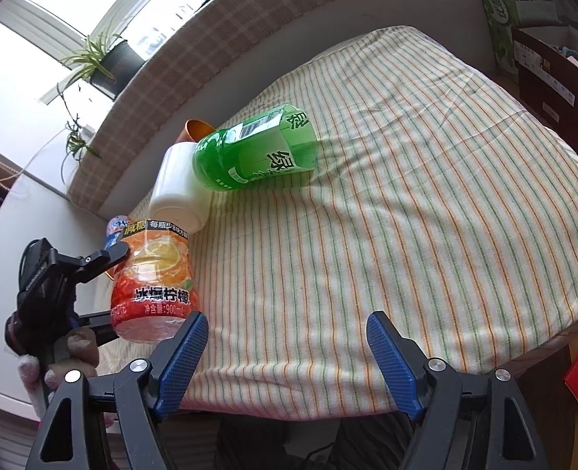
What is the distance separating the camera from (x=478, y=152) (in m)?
0.130

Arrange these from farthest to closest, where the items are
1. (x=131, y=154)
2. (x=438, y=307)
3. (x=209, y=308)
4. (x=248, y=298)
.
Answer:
1. (x=131, y=154)
2. (x=209, y=308)
3. (x=248, y=298)
4. (x=438, y=307)

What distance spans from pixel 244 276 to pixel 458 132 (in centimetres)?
20.8

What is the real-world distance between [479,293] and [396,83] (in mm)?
207

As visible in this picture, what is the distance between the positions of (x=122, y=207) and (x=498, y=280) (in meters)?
0.833

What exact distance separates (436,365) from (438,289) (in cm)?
6.2

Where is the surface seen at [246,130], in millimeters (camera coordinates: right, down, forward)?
(-36, -89, 201)

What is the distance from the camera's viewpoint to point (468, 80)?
0.506 ft

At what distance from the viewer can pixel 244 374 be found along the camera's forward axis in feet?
0.526

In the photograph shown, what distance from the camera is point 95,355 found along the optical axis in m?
0.153

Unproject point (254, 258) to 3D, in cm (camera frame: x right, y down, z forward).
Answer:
(-2.9, 2.0, 21.2)

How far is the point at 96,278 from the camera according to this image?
0.581 meters

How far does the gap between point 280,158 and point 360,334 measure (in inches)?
5.54

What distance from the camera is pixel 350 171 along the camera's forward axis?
18.7 cm

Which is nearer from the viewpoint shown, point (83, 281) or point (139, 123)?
point (83, 281)

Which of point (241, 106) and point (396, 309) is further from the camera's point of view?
point (241, 106)

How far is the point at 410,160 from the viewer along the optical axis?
160 millimetres

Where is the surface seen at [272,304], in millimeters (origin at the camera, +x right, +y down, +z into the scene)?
(-12, 51, 181)

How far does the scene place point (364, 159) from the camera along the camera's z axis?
184mm

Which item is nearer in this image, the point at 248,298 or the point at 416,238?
the point at 416,238

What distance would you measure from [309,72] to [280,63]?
15.0cm

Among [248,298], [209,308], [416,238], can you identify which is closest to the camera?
[416,238]

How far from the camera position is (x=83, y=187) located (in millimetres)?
549
